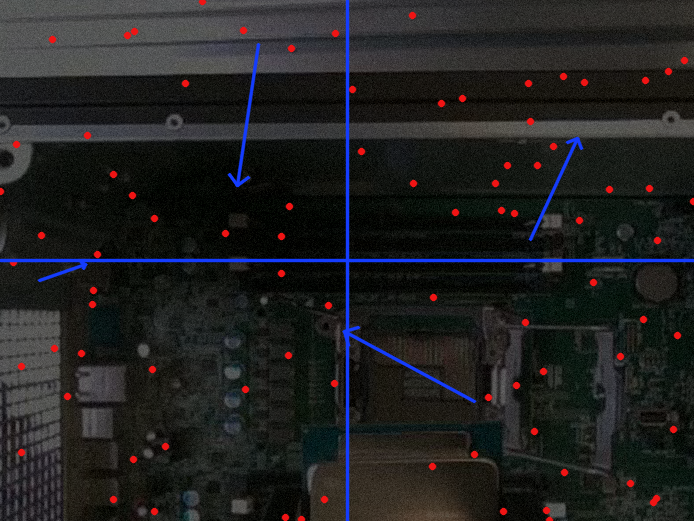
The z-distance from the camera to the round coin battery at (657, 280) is 332 millimeters.
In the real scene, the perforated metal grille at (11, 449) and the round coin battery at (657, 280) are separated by 291 millimeters, point to point.
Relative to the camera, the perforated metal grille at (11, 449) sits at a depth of 250 millimeters.
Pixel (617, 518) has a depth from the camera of 327 millimeters.
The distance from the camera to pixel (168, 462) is 335 millimeters.
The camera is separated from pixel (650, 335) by 334 millimeters.
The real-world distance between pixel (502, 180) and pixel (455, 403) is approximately 107 millimeters.
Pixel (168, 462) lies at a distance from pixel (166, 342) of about 59 millimeters.
